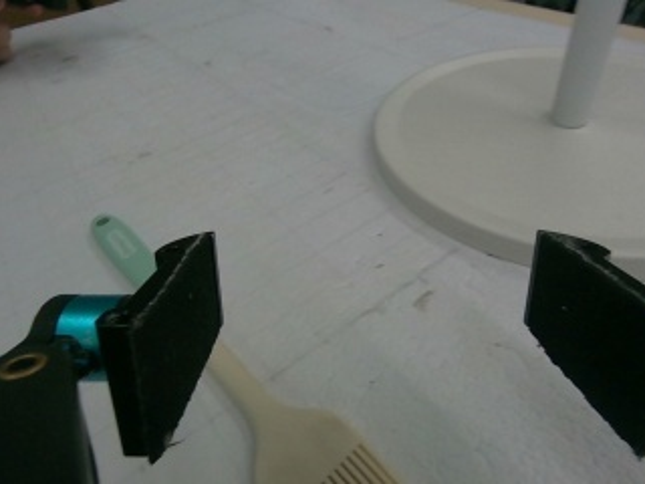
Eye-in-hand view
**Question:** Tell me how far into the scene the brush at <234, 374> sits, measured from the camera. Answer in centimeters. Roughly is fine.
**Answer:** 16

**Question:** How far does the spot at pixel <559, 279> lie from the point of view of this shot? Answer in centimeters. Roughly is fine.
**Answer:** 9

**Question:** The spot at pixel <232, 160>: less than 10 cm from camera? (Y/N)
**Answer:** N

**Question:** What's the depth to the spot at pixel <549, 271>? Answer in centimeters. Roughly is fine.
**Answer:** 9

**Question:** Tell me if the spot at pixel <510, 287> is farther away than the spot at pixel <345, 53>. (Y/N)
**Answer:** N

**Question:** the spot at pixel <571, 386> further than 33 cm from cam
(Y/N)
**Answer:** N

**Question:** Tell me if the spot at pixel <311, 345> is nearer to the camera than 10 cm. (Y/N)
**Answer:** N

